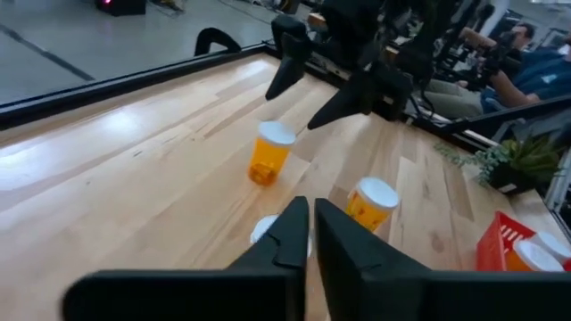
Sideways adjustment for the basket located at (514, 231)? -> Right: 28.1 centimetres
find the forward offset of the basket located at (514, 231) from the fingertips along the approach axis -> 22.0 centimetres
